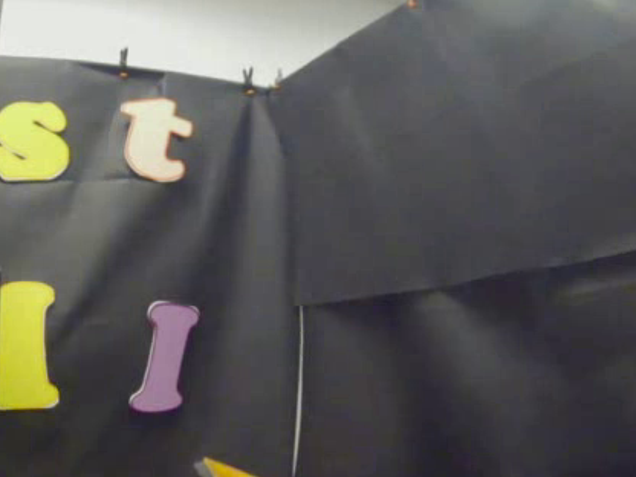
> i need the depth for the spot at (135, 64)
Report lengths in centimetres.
roughly 125.4 centimetres
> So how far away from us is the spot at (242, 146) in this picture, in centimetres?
roughly 128.7 centimetres
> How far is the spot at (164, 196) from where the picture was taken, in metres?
roughly 1.111 metres
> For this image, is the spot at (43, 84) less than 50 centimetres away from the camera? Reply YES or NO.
NO
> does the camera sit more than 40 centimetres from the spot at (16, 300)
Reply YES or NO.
YES
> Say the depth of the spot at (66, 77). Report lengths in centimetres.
roughly 107.7 centimetres
